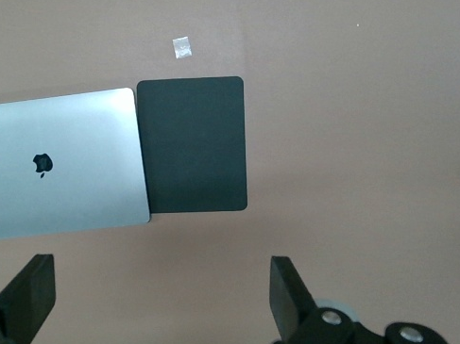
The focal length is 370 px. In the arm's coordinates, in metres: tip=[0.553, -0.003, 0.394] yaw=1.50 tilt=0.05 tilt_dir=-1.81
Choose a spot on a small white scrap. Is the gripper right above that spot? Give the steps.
Small white scrap: pixel (181, 46)
Spot straight below the gripper: (193, 146)
Gap right in the image ≈ -0.016 m
Gap up in the image ≈ 0.151 m
Image right, in the arm's axes = (cos(yaw), sin(yaw)) = (cos(1.50), sin(1.50)) = (0.071, 0.997)
Image up, in the arm's axes = (-sin(yaw), cos(yaw)) = (-0.997, 0.071)
Move = gap right · image right + gap up · image up = -0.016 · (0.071, 0.997) + 0.151 · (-0.997, 0.071) = (-0.152, -0.005) m
Goal = tip + move = (0.553, -0.003) + (-0.152, -0.005) = (0.401, -0.008) m
Length of the move = √((-0.152)² + (-0.005)²) = 0.152 m
Lined up (within 0.02 m)? 0.152 ≥ 0.02, so no
